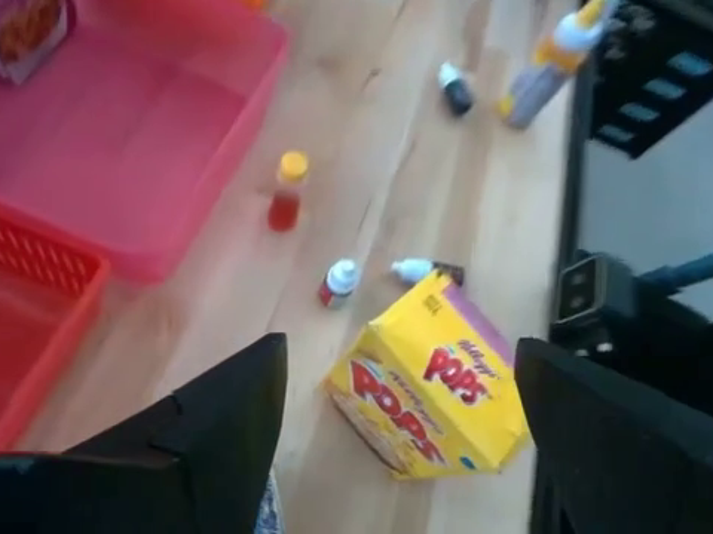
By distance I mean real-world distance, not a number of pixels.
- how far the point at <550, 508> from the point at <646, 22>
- Roughly 56 centimeters.
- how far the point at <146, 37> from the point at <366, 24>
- Roughly 19 centimeters.
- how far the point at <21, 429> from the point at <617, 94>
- Roughly 73 centimeters.
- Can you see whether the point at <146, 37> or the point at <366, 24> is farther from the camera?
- The point at <366, 24>.
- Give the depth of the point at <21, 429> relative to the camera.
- Roughly 23 centimeters.
